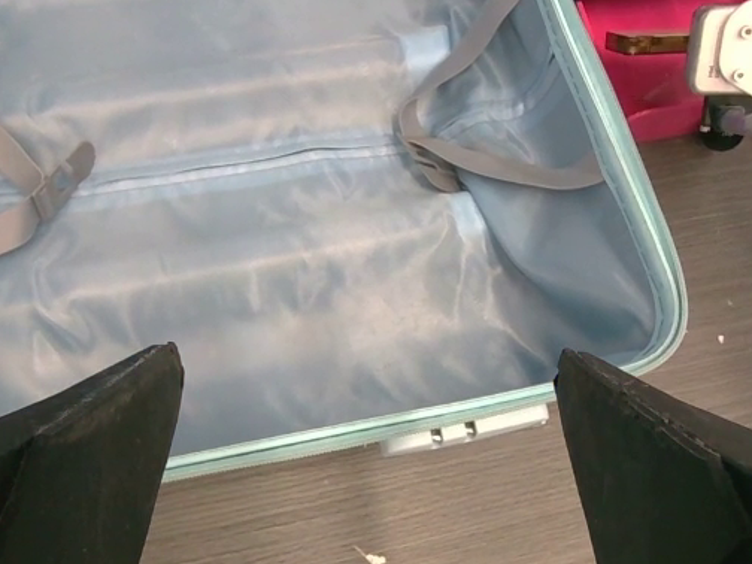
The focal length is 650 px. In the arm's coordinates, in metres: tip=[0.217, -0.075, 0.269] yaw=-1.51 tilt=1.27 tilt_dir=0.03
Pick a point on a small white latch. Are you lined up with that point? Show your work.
Small white latch: pixel (512, 421)
Going straight down, the gripper lands at: (343, 449)
Error right in the image ≈ 0.080 m
Error up in the image ≈ 0.017 m
Image right, in the arm's axes = (cos(yaw), sin(yaw)) = (cos(-1.51), sin(-1.51)) = (0.061, -0.998)
Image up, in the arm's axes = (-sin(yaw), cos(yaw)) = (0.998, 0.061)
Move = error right × image right + error up × image up = 0.080 × (0.061, -0.998) + 0.017 × (0.998, 0.061) = (0.022, -0.079) m
Target = tip + move = (0.217, -0.075) + (0.022, -0.079) = (0.239, -0.154) m
Length of the move = √(0.022² + (-0.079)²) = 0.082 m
Lined up (within 0.02 m)? 0.082 ≥ 0.02, so no
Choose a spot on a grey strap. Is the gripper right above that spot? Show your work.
Grey strap: pixel (442, 157)
Going straight down, the gripper lands at: (343, 449)
Error right in the image ≈ 0.065 m
Error up in the image ≈ 0.203 m
Image right, in the arm's axes = (cos(yaw), sin(yaw)) = (cos(-1.51), sin(-1.51)) = (0.061, -0.998)
Image up, in the arm's axes = (-sin(yaw), cos(yaw)) = (0.998, 0.061)
Move = error right × image right + error up × image up = 0.065 × (0.061, -0.998) + 0.203 × (0.998, 0.061) = (0.207, -0.052) m
Target = tip + move = (0.217, -0.075) + (0.207, -0.052) = (0.424, -0.127) m
Length of the move = √(0.207² + (-0.052)²) = 0.213 m
Lined up (within 0.02 m)? 0.213 ≥ 0.02, so no
